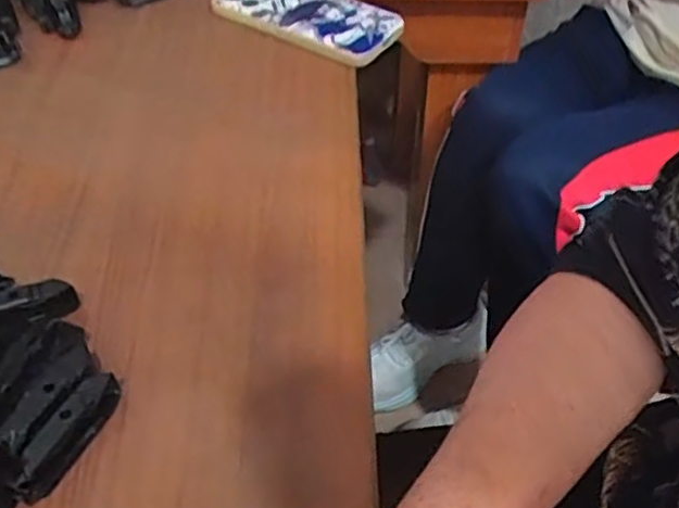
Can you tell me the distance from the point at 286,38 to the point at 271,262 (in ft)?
0.841

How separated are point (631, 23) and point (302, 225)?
0.650m

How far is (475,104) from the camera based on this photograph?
81.9cm

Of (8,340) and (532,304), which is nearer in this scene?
(532,304)

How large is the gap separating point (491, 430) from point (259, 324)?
172mm

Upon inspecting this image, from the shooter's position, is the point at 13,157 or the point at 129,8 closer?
the point at 13,157

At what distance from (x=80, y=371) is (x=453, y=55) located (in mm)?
584

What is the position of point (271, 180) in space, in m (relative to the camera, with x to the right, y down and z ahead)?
(-0.048, -0.052, 0.525)

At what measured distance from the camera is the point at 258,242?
47.5 cm

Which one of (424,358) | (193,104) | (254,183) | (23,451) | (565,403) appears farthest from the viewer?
(424,358)

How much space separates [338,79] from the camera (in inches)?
23.90

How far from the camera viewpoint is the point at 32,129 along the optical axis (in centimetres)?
54.5

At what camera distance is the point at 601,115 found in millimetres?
821

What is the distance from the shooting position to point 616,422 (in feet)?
1.083

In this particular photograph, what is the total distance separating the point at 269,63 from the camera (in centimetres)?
61.7

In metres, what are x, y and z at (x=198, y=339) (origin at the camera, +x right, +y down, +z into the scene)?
(-0.079, 0.048, 0.417)

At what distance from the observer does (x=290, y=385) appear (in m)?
0.399

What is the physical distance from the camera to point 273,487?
1.188 feet

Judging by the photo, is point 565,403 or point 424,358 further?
point 424,358

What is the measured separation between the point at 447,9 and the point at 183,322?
0.487 meters

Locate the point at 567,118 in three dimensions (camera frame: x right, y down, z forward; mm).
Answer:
(256, -152, 811)

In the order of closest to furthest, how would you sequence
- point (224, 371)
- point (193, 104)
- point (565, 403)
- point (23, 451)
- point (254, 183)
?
point (565, 403) → point (23, 451) → point (224, 371) → point (254, 183) → point (193, 104)
